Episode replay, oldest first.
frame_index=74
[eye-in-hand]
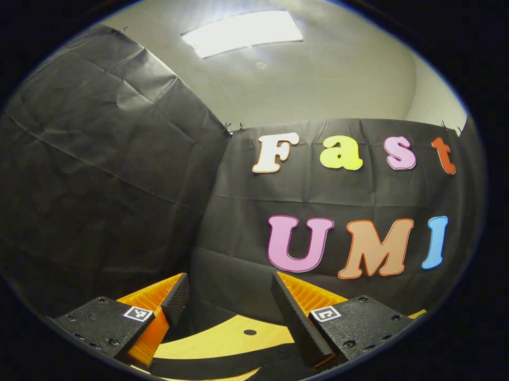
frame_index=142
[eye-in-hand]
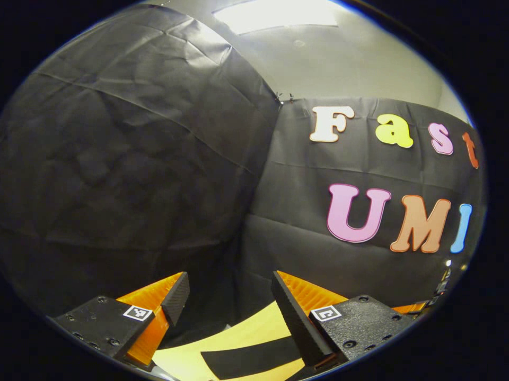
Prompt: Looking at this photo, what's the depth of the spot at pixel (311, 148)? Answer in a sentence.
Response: I'd estimate 34.6 inches.

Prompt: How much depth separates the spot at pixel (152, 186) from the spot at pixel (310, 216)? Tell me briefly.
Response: Roughly 16.8 inches farther from the camera.

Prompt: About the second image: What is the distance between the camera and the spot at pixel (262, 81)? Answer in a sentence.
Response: It's roughly 33.9 inches from the lens.

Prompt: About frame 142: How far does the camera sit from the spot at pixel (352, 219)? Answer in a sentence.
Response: It's roughly 26.3 inches from the lens.

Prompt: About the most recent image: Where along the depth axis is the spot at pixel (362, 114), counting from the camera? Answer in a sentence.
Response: Its depth is about 30.3 inches.

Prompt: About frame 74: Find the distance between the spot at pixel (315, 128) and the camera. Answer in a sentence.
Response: It's roughly 36.6 inches from the lens.

